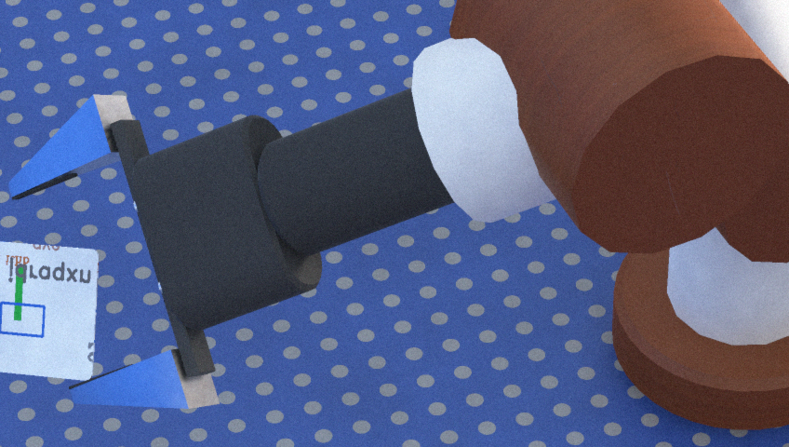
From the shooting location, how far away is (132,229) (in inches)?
61.53

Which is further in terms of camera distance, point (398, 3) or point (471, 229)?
point (398, 3)

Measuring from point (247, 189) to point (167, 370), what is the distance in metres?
0.083

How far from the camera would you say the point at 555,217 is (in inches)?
61.57

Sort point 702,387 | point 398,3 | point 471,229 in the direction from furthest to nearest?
point 398,3 > point 471,229 > point 702,387

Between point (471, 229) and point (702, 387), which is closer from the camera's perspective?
point (702, 387)

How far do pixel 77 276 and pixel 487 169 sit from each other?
20.0cm

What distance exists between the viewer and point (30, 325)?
127.0 centimetres

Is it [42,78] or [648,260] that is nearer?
[648,260]

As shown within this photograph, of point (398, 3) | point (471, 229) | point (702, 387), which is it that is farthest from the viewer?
point (398, 3)

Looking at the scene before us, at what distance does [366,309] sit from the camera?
1.520 metres

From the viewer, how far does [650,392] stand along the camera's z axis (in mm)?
1465

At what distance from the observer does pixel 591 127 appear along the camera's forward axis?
1104 millimetres

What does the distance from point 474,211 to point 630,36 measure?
0.104 meters

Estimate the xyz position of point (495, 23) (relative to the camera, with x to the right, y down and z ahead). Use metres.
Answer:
(0.038, -0.075, 1.151)

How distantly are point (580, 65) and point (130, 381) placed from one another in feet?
0.811

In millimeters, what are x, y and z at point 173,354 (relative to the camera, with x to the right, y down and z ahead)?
(-88, 52, 1229)

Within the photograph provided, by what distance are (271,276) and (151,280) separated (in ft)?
1.111

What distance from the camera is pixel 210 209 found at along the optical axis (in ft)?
3.981

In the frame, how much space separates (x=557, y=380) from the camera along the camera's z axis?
1484mm

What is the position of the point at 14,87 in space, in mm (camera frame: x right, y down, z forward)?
(-203, -73, 1642)

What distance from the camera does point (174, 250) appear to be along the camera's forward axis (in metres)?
1.220
